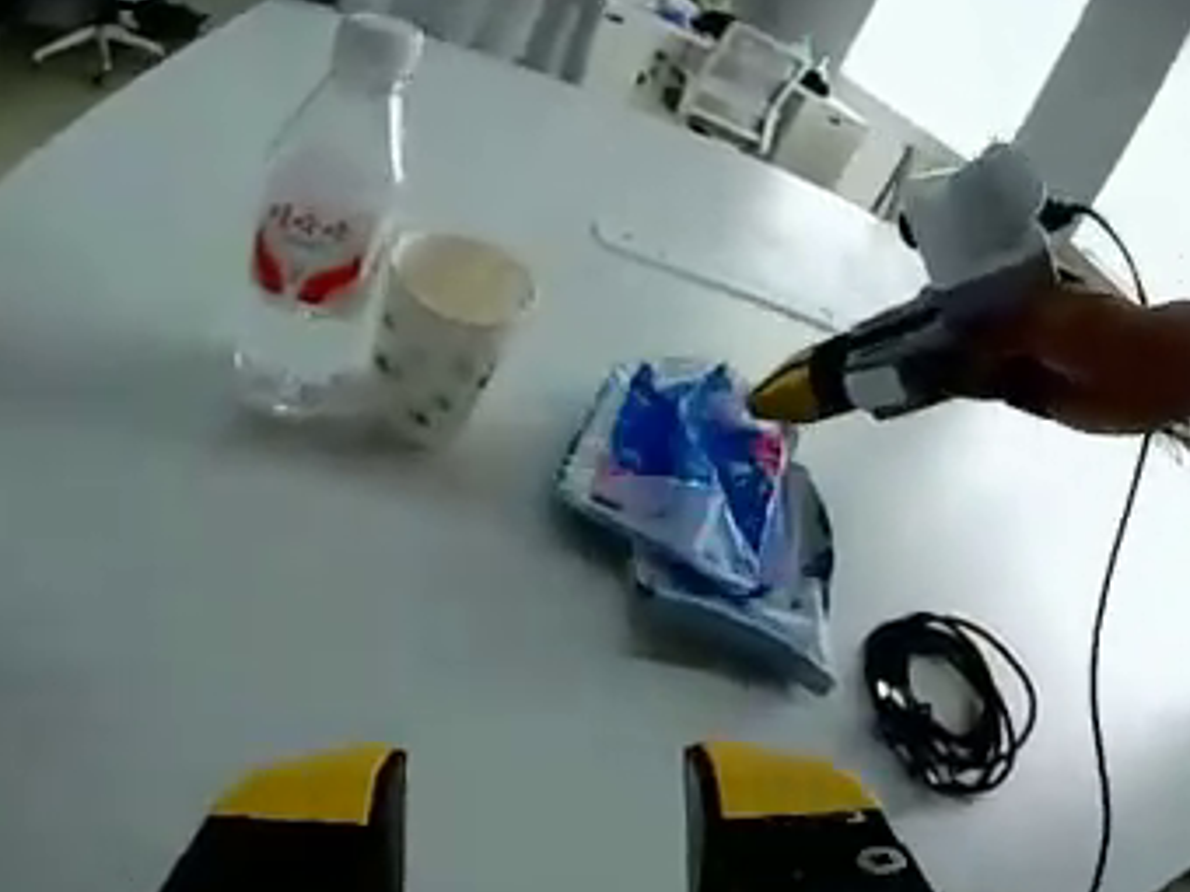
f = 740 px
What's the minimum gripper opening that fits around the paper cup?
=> Somewhere near 5.3 centimetres.
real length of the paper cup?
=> Best guess, 9.5 centimetres.
